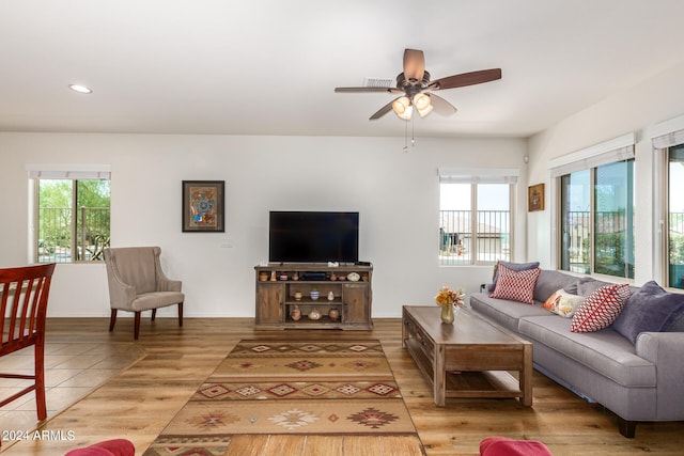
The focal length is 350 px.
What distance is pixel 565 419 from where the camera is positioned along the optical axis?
2336 mm

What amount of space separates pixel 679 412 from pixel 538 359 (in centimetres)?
94

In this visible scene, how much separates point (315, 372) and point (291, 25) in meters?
2.71

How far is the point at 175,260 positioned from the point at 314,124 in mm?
2721

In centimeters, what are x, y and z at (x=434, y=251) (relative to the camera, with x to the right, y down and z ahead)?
(134, 34, 510)

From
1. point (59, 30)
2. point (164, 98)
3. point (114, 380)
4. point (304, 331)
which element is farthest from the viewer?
point (304, 331)

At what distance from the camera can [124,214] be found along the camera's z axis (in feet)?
16.3

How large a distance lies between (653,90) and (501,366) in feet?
9.22

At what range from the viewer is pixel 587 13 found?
2.21 metres

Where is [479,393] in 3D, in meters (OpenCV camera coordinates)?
(0.97, 1.17, 2.49)

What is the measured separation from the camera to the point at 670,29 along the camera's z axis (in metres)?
2.38

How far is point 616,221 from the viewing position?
3.65m

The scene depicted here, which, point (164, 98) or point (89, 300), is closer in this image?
point (164, 98)

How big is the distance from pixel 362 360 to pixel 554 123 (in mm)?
3773

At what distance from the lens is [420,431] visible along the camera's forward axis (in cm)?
216

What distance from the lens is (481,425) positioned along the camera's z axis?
2246mm

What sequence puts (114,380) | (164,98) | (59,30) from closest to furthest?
(59,30)
(114,380)
(164,98)

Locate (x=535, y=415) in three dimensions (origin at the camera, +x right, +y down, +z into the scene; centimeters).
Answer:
(131, 127, 237)

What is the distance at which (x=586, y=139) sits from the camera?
3.95m

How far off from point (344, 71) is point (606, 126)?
2.81 metres

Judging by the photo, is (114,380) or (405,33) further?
(114,380)

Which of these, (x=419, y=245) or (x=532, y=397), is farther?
(x=419, y=245)

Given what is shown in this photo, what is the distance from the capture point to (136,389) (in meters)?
2.72
